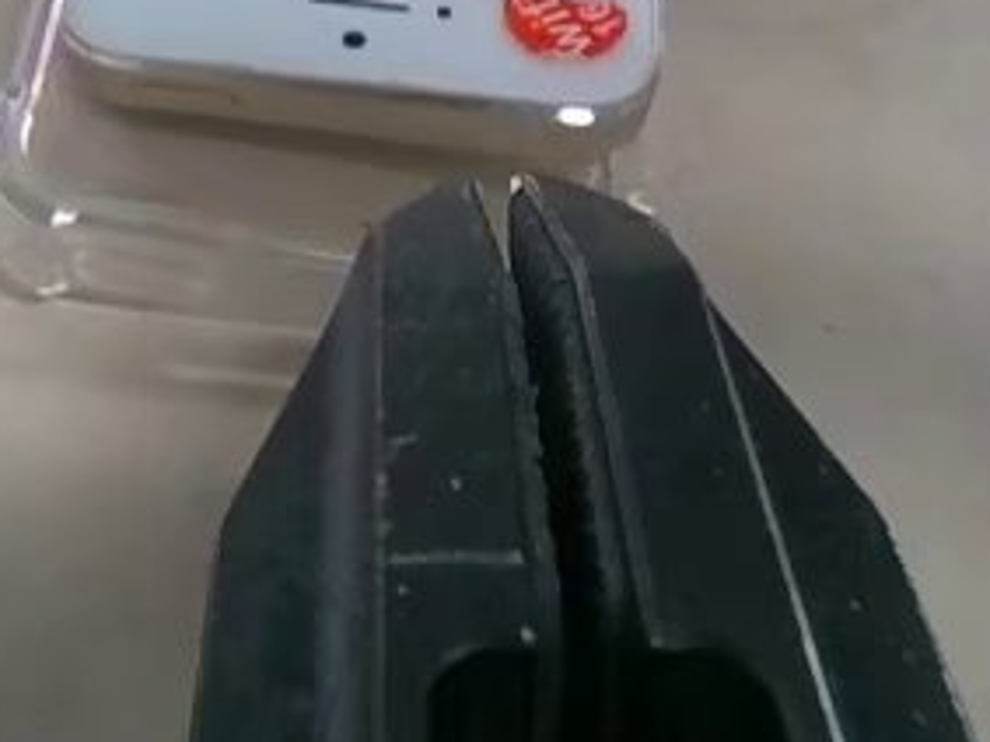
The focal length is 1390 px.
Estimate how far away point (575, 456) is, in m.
0.065
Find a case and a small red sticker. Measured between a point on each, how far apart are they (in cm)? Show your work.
Case: at (103, 204), depth: about 11.2 cm
Small red sticker: at (561, 22), depth: about 11.9 cm
Offset across the image: about 4.1 cm
Depth offset = 11.9 - 11.2 = 0.7 cm
Straight-line distance = sqrt(offset across the image^2 + depth offset^2) = sqrt(4.1^2 + 0.7^2) = 4.2 cm
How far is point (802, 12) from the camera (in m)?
0.133
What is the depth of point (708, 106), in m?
0.123
